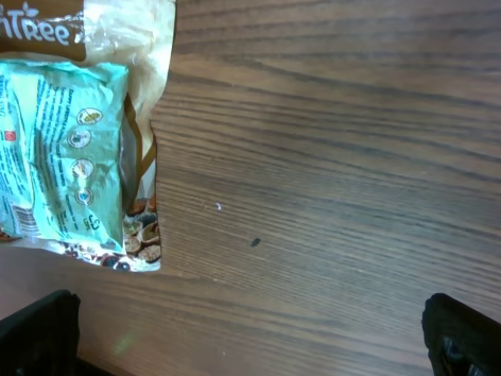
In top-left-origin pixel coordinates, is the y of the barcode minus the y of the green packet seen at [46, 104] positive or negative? positive
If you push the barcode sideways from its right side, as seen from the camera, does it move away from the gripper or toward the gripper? away from the gripper
